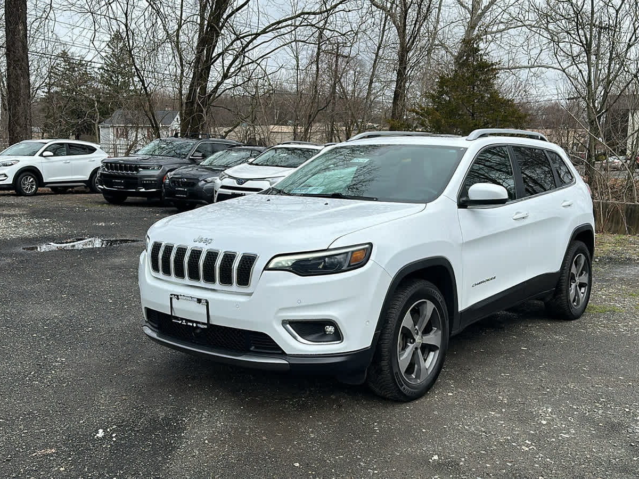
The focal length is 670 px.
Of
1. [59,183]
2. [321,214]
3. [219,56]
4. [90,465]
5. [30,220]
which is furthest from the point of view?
[219,56]

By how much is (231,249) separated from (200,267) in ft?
0.75

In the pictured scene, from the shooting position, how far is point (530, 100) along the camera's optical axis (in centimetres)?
2945

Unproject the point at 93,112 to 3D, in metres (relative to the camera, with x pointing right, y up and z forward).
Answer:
(-13.46, 7.62, 40.83)

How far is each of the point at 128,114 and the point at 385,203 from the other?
2436 cm

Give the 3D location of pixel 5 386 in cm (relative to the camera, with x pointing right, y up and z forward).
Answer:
(-204, -96, 449)

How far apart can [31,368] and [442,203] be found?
3094 mm

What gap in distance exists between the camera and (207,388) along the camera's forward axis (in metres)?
4.43

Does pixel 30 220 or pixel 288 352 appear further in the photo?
pixel 30 220

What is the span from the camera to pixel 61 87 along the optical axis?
130 ft

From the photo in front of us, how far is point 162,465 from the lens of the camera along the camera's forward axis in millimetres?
3413

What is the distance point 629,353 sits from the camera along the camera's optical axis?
5268 millimetres

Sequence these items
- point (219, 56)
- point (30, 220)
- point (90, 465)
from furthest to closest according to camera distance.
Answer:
point (219, 56) > point (30, 220) > point (90, 465)

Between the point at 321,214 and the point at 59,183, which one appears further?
the point at 59,183

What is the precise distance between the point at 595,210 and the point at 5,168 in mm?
14478

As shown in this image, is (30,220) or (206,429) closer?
(206,429)

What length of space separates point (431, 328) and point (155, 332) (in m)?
1.77

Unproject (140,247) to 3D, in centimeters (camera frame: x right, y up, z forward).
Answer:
(-258, -12, 984)

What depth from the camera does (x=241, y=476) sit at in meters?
3.30

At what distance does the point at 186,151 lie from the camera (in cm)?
1701

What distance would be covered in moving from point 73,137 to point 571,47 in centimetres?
3831

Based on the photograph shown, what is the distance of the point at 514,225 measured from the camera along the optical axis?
516 cm

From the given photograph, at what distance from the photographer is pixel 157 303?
13.6 feet
